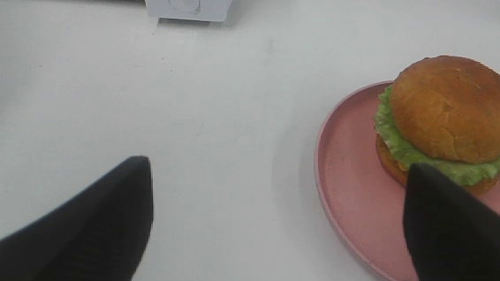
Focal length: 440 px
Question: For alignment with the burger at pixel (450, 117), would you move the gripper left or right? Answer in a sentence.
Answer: To center on the burger at pixel (450, 117), the arm must translate right.

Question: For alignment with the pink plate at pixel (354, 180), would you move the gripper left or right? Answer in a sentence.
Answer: To center on the pink plate at pixel (354, 180), the arm must translate right.

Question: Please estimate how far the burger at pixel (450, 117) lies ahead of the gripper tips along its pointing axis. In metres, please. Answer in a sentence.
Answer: Moving straight along its axis, the tool tip reaches the level of the burger at pixel (450, 117) after 0.194 metres.

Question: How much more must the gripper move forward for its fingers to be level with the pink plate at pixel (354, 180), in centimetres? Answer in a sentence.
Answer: The forward distance from the fingertips along the tool axis to the pink plate at pixel (354, 180) is 22.5 centimetres.

